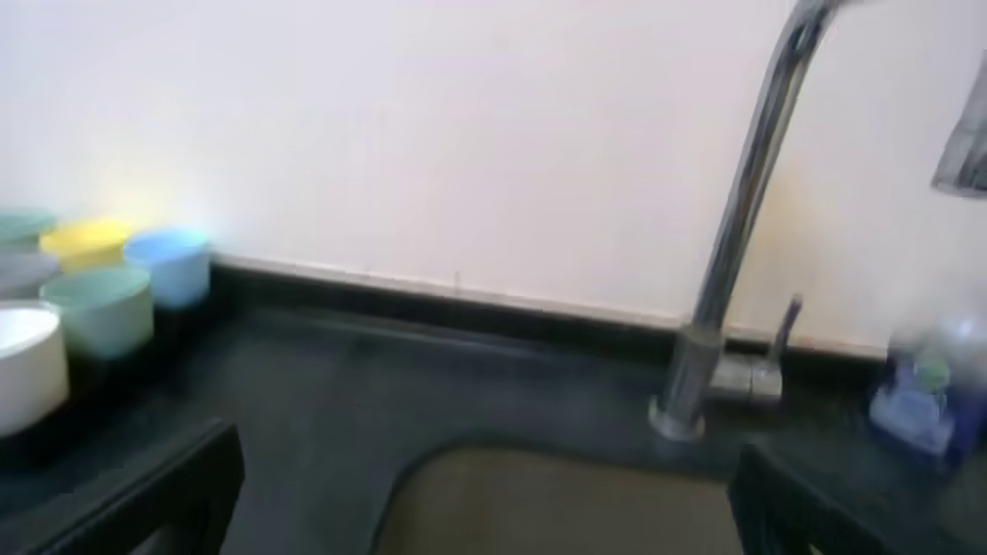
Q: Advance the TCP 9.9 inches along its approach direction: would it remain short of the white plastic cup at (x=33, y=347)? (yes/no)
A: No
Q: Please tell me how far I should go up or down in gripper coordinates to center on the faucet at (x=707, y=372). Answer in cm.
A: Down 18.3 centimetres
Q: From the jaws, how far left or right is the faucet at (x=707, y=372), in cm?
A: Right 16.9 centimetres
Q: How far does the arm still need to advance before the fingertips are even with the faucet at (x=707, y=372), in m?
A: Approx. 0.254 metres
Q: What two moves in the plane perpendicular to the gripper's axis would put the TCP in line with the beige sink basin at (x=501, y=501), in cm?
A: Right 0.4 centimetres, then down 23.8 centimetres
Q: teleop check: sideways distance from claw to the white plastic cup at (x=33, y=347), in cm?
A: Left 31.3 centimetres
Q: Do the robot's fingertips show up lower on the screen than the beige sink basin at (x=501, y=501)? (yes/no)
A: No
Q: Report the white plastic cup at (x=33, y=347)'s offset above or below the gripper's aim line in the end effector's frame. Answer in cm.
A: Down 12.6 centimetres
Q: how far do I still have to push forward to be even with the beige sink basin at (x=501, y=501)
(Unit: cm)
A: Approx. 17.2 centimetres
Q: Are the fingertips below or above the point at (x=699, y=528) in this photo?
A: Above
